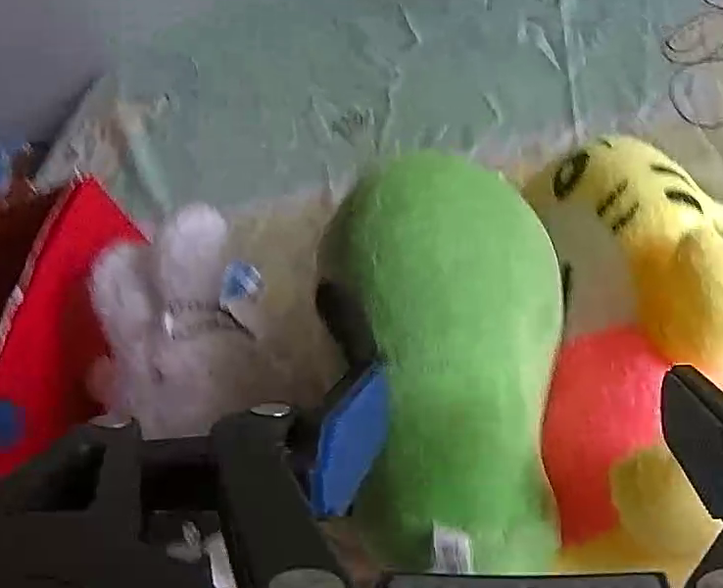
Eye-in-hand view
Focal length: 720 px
Distance of the yellow plush at (655,306) from the lens?
[A] 205 mm [B] 31 mm [C] 109 mm [D] 58 mm
Answer: A
Distance of the green plush at (459,345) from the lens?
[A] 89 mm [B] 184 mm
Answer: B
Distance of the spot at (271,93) from the lens?
[A] 552 mm [B] 160 mm [C] 365 mm [D] 242 mm
Answer: A
Distance of the spot at (602,298) from the lens?
[A] 39 mm [B] 122 mm [C] 216 mm [D] 68 mm
Answer: C
